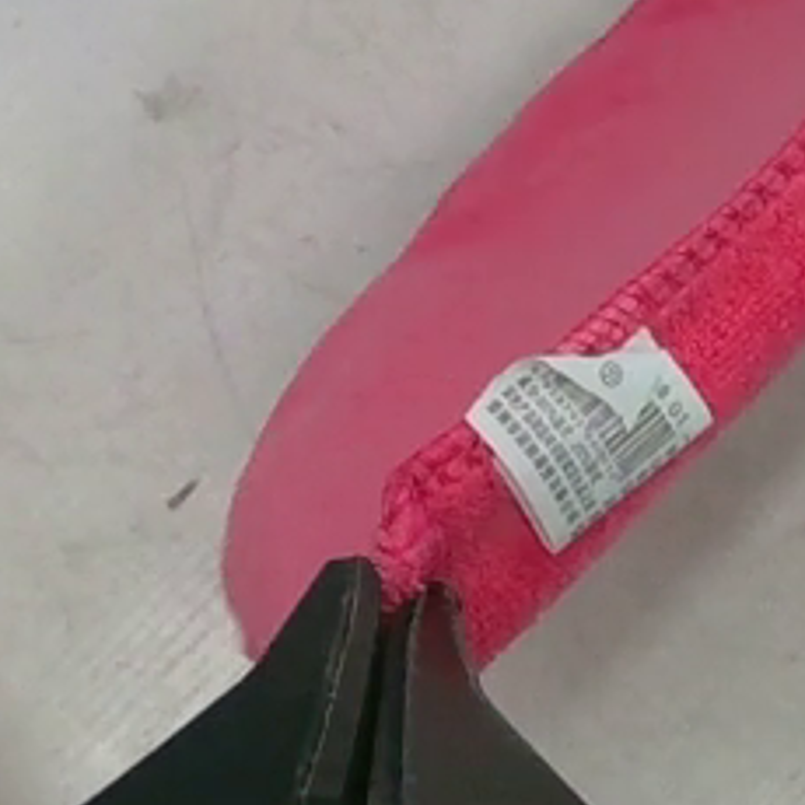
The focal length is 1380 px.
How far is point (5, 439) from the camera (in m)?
0.43
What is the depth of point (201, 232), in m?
0.44
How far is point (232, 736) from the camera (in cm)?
9.6
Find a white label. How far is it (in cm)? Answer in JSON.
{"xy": [582, 428], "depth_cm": 14.9}
